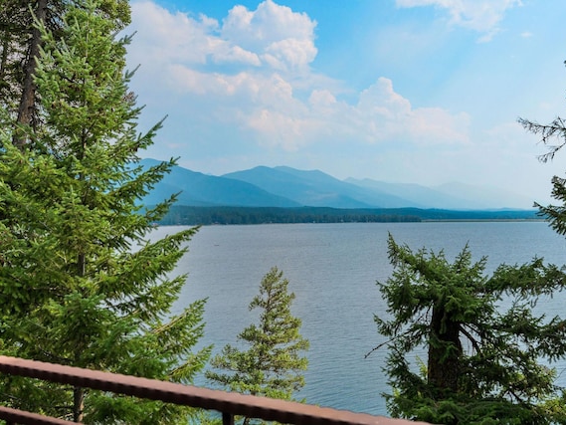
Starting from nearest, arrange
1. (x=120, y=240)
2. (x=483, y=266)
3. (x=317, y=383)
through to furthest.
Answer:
(x=120, y=240), (x=483, y=266), (x=317, y=383)

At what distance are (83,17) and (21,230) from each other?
12.5ft

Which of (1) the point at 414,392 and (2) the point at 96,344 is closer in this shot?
(2) the point at 96,344

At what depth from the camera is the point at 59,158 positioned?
844 cm

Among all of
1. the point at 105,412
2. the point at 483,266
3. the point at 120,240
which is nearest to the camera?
the point at 105,412

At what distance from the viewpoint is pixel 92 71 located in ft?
27.2

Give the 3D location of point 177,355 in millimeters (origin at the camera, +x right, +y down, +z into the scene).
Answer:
(-1899, 2582, 8742)

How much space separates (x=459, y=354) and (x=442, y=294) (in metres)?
1.23

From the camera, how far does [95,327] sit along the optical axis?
698 cm

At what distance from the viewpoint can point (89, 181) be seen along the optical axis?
7634 millimetres

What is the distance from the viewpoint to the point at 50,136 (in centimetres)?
820

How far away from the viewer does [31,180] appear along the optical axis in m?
7.26

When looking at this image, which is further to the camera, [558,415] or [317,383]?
[317,383]

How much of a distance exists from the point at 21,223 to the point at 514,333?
873cm

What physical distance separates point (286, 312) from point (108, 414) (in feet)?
52.8

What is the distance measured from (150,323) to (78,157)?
2987 millimetres

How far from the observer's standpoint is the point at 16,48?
42.6ft

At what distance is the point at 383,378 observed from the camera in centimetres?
2822

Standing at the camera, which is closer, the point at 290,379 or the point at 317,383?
the point at 290,379

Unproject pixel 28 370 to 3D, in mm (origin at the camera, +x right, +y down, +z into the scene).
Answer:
(-994, 618, 1903)

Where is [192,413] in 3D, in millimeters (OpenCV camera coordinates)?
(-1523, 3385, 8165)

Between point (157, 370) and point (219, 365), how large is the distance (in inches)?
597

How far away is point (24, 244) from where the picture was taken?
733 cm
